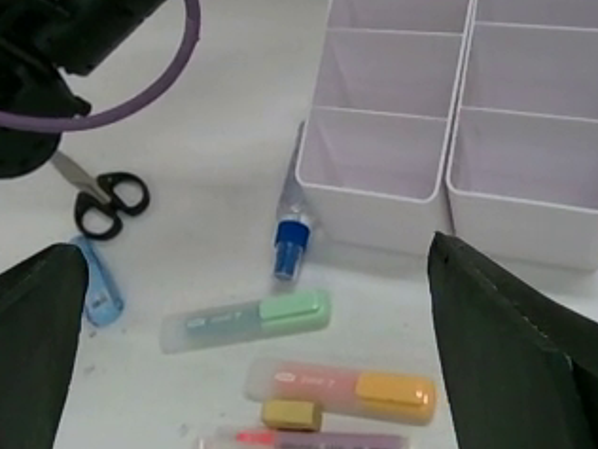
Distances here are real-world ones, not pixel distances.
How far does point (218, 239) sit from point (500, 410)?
0.47 m

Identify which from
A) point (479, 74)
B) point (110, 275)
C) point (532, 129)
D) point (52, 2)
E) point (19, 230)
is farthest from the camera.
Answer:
point (19, 230)

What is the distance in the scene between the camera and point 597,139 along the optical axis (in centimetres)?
43.0

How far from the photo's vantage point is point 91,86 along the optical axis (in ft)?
2.30

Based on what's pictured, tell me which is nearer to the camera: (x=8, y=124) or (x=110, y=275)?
(x=8, y=124)

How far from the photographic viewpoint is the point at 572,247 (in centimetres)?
45.0

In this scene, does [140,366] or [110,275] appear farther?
[110,275]

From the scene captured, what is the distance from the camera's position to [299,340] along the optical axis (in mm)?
498

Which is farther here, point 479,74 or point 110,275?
point 110,275

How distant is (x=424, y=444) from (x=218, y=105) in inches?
13.18

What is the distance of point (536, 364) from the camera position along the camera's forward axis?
0.293ft

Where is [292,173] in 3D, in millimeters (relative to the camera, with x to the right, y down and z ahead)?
(-5, -39, 563)

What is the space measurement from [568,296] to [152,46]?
1.467ft

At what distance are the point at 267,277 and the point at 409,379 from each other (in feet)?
0.43

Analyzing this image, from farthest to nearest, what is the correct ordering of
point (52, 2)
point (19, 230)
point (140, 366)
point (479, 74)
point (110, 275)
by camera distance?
point (19, 230)
point (110, 275)
point (140, 366)
point (479, 74)
point (52, 2)

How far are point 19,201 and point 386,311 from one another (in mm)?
340

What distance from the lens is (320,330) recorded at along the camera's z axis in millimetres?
498

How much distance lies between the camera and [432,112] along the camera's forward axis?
1.700 ft

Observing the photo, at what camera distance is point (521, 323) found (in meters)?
0.10

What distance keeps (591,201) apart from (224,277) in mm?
252

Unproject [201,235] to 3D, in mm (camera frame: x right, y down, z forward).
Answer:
(-74, 8, 567)

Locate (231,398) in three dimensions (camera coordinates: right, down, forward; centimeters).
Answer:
(-4.3, 11.1, 48.9)

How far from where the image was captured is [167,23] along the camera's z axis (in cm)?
72.5
